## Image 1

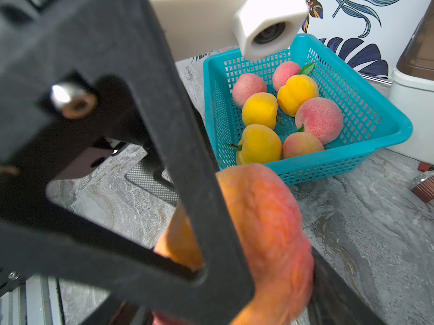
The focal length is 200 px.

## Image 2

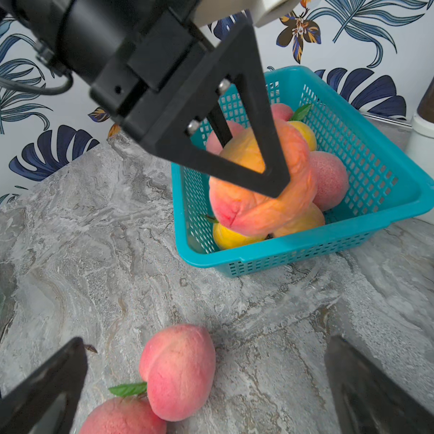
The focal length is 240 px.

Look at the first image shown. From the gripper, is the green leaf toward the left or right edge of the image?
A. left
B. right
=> B
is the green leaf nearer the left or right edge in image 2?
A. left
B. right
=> A
